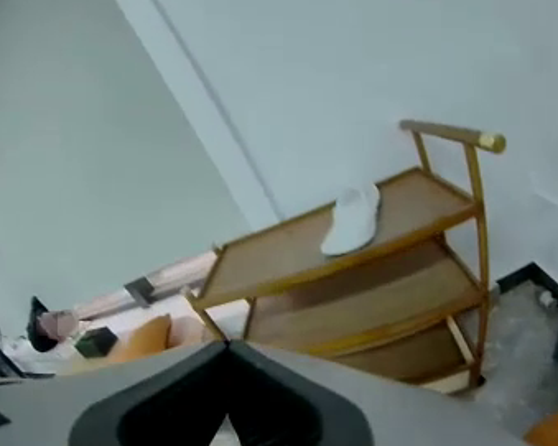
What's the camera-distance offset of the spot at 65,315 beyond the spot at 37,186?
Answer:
Depth difference is 46.3 centimetres.
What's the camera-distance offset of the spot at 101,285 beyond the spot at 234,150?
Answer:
Depth difference is 47.1 centimetres.
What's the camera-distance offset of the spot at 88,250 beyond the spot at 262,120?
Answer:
Depth difference is 40.3 centimetres.
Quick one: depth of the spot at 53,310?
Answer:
Looks like 133.7 centimetres.
